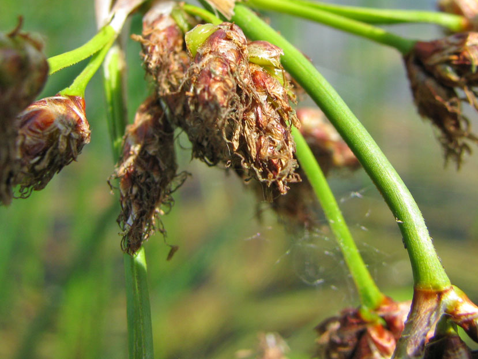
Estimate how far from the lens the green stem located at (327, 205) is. 1.9 inches
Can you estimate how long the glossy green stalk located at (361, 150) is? 0.7 inches
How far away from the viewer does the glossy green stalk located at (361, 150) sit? 1.5 inches
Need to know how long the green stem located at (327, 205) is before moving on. 0.9 inches
